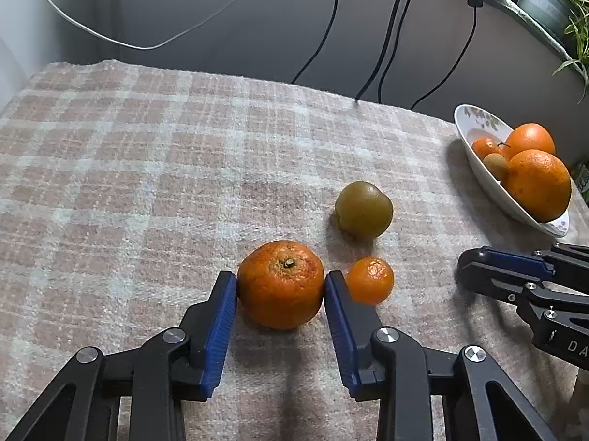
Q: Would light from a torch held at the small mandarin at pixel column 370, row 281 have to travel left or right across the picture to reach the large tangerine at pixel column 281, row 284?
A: Left.
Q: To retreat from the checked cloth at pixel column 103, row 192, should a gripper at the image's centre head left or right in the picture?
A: Right.
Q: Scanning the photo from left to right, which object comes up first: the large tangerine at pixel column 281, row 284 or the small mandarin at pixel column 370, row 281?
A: The large tangerine.
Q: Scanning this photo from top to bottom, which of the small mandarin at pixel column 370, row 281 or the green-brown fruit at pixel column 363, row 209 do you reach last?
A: The small mandarin.
